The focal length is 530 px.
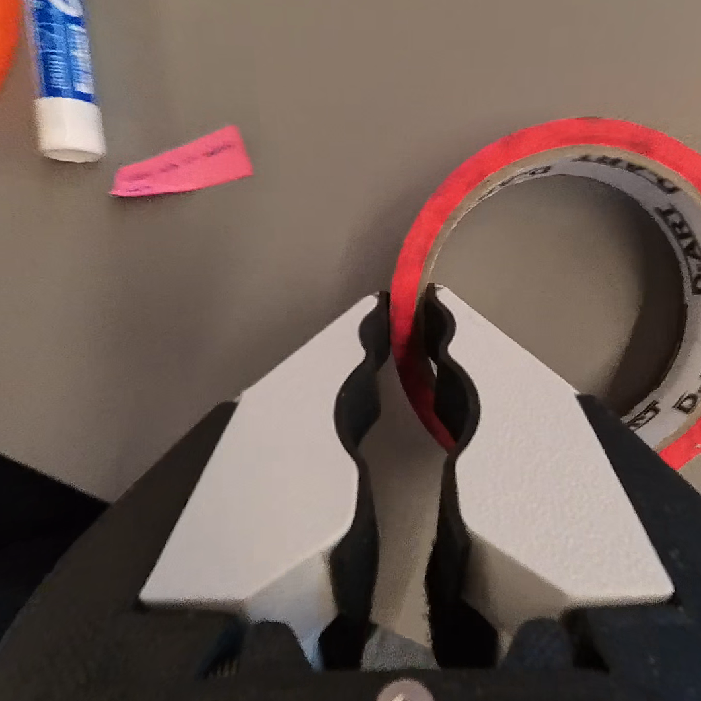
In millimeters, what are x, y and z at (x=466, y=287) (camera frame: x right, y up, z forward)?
(38, 20, 167)

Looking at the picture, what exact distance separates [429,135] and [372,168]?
0.069 ft

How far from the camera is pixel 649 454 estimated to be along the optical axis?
0.258 feet

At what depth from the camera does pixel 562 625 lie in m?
0.060

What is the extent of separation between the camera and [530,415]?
0.089 meters

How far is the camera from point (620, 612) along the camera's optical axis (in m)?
0.060

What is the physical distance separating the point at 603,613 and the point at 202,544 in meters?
0.051

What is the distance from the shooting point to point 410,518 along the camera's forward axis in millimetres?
182

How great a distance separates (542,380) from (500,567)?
41 millimetres

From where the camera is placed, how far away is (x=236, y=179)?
0.620ft

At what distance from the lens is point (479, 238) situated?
0.538 feet

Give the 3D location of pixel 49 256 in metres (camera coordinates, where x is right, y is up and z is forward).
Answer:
(-0.112, 0.036, 0.218)

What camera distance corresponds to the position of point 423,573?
182 millimetres

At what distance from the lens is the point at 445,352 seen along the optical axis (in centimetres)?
10.6

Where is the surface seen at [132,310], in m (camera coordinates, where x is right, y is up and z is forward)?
(-0.079, 0.015, 0.209)
